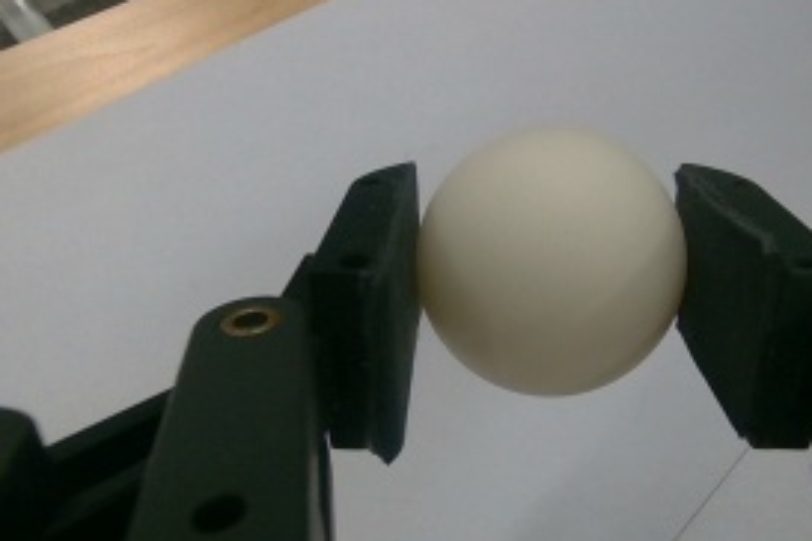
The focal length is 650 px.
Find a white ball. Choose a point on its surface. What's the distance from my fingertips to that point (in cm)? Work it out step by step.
Where the fingertips would meet: pixel (533, 245), depth ~ 10.8 cm
White ball: pixel (551, 236), depth ~ 9.6 cm
Ahead = object depth - fingertip depth = 9.6 - 10.8 = -1.2 cm
Right of the fingertips ~ 0.2 cm
Down from the fingertips ~ -0.1 cm
Straight-line distance = sqrt(ahead**2 + right**2 + down**2) = sqrt((-1.2)**2 + 0.2**2 + (-0.1)**2) = 1.2 cm
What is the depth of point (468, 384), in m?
0.227
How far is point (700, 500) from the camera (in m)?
0.210
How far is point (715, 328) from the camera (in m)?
0.098
